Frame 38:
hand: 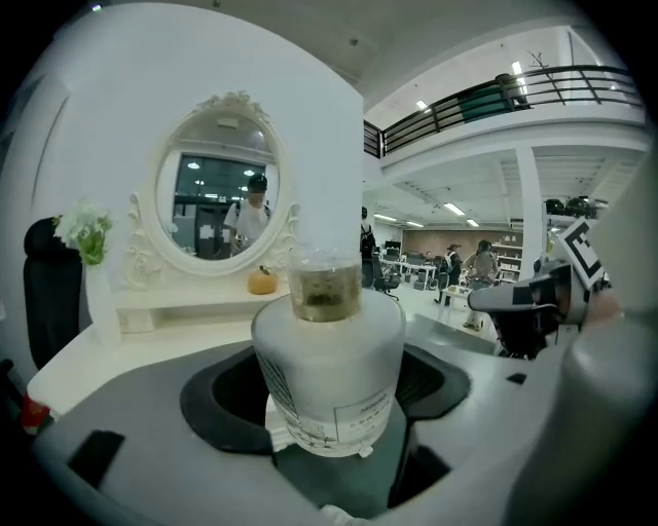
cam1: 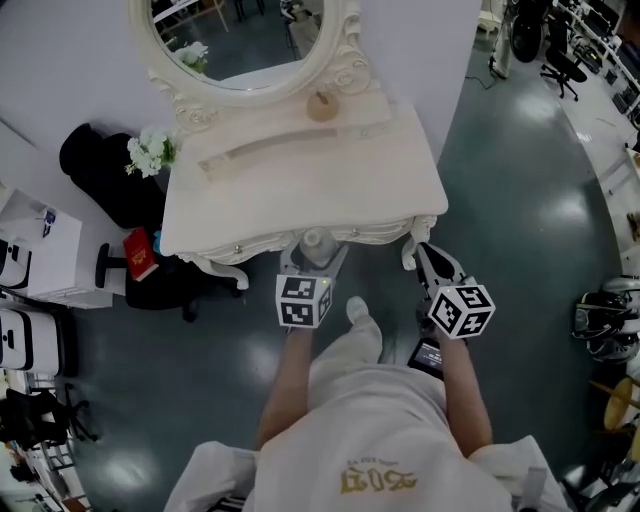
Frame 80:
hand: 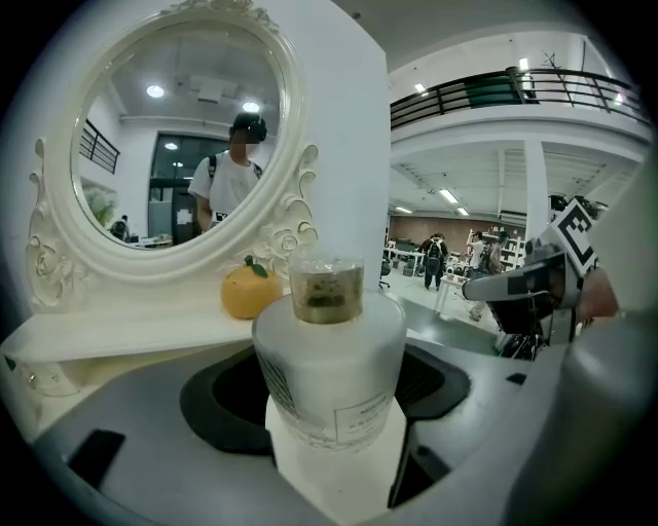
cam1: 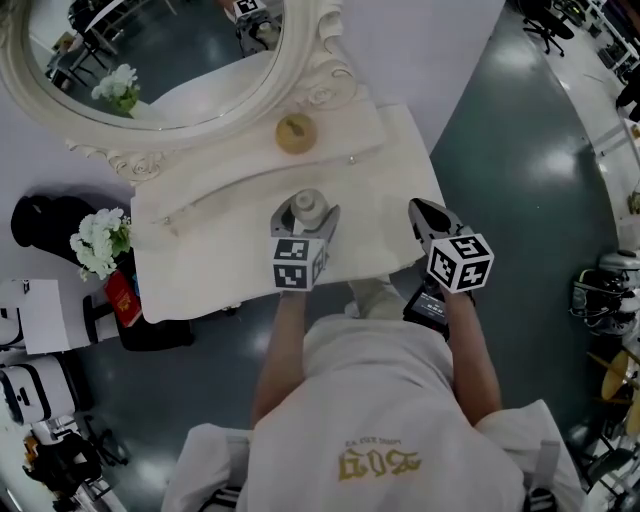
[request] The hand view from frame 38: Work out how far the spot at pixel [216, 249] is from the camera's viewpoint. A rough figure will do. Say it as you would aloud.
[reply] forty-nine centimetres
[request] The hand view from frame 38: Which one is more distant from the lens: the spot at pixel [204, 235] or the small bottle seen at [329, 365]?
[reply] the spot at pixel [204, 235]
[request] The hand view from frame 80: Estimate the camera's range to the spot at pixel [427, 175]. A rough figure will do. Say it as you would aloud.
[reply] three hundred fifteen centimetres
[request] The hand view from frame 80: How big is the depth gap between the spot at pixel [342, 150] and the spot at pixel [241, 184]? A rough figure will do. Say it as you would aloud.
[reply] fifteen centimetres
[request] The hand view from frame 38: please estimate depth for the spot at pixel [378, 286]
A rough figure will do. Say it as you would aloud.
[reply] three hundred thirty-nine centimetres
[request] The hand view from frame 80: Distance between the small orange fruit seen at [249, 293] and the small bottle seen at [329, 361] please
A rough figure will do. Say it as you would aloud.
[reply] eighteen centimetres
